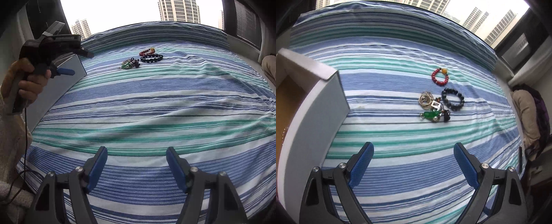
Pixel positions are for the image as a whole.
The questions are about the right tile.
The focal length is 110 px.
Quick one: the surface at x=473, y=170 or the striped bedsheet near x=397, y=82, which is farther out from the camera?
The striped bedsheet near x=397, y=82 is further away.
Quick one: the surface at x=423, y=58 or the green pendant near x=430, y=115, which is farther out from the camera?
The surface at x=423, y=58 is further away.
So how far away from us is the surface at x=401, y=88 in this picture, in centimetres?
Looks like 23.6 centimetres.
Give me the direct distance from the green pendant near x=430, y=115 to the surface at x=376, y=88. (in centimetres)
Approximately 12.8 centimetres.
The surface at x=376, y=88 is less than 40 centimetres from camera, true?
Yes
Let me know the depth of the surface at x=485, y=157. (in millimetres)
Roughly 234 millimetres.
